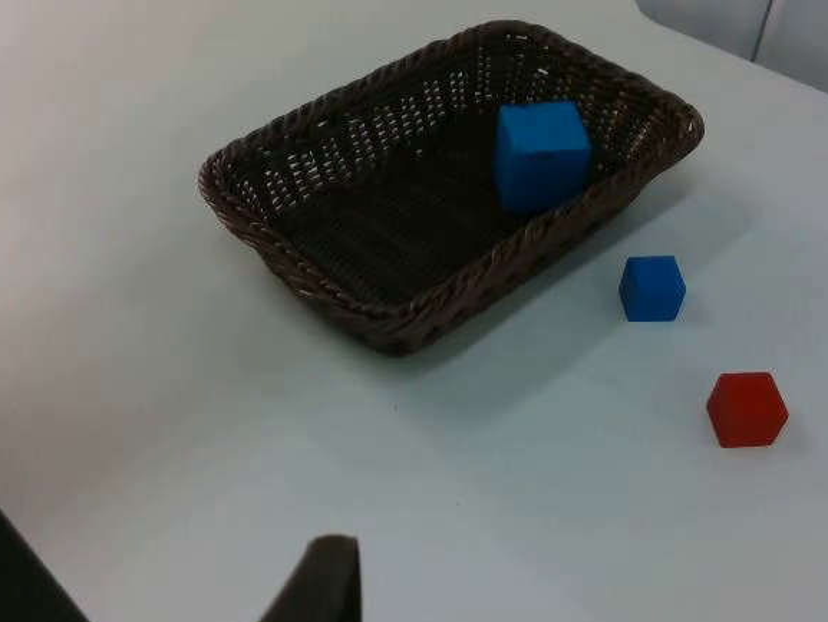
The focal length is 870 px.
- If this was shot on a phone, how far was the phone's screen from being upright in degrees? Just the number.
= 45
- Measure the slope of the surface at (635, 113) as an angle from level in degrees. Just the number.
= 72
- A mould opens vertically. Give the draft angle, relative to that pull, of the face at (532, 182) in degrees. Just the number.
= 3
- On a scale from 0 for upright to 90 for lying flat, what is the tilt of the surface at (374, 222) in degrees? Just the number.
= 90
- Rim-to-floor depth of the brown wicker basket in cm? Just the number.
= 5.7
